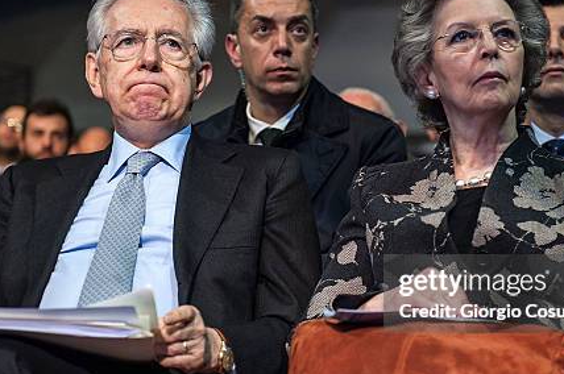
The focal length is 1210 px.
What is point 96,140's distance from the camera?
4953mm

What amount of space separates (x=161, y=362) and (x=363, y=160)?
5.19 ft

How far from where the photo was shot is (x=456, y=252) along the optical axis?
2.24 meters

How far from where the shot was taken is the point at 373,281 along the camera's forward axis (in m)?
2.31

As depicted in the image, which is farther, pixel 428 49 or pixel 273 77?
pixel 273 77

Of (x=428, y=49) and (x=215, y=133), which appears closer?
(x=428, y=49)

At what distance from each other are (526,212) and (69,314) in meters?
0.85

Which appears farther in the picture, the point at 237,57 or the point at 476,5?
the point at 237,57

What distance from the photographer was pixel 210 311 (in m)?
2.34

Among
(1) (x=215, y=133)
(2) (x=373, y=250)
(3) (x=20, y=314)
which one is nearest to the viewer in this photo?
(3) (x=20, y=314)

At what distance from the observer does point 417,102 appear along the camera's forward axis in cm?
259

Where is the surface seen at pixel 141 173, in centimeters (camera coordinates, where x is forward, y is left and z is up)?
(252, 29, 3)

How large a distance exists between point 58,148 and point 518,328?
3.59 metres

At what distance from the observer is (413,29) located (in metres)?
2.54

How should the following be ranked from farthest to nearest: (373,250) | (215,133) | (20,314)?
1. (215,133)
2. (373,250)
3. (20,314)

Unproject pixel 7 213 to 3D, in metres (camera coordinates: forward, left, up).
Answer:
(2.61, 0.59, -0.06)

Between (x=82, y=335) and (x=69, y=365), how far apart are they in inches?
4.3

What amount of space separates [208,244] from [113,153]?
1.15ft

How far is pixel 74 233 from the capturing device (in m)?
2.48

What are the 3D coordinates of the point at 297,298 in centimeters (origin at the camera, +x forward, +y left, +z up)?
(240, -3, -22)

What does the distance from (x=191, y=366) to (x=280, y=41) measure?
1.99 metres

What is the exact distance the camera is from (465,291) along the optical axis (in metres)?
2.07

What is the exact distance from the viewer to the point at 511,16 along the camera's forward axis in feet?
7.95
